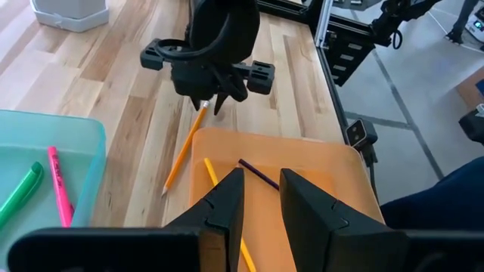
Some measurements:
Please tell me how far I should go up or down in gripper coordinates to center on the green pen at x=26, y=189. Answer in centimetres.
The TCP, moving up or down in the tool frame to center on the green pen at x=26, y=189, needs to go 9 cm down.
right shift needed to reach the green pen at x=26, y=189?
No
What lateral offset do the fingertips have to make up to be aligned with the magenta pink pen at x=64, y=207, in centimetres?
Estimate: 21 cm to the left.
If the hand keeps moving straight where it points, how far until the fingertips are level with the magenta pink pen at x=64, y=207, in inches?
5 in more.
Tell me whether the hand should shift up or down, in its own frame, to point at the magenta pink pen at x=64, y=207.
It's down in the gripper's frame.
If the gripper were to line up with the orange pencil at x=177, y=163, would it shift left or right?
left
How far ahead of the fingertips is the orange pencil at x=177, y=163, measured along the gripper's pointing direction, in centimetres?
Still 22 cm.
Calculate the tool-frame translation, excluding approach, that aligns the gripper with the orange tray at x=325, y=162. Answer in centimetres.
The alignment correction needed for the orange tray at x=325, y=162 in gripper coordinates is 12 cm to the right and 12 cm down.
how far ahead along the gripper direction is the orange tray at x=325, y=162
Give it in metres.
0.27 m from the fingertips.
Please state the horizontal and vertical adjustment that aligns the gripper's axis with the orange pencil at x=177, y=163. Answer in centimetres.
Go 11 cm to the left and 10 cm down.
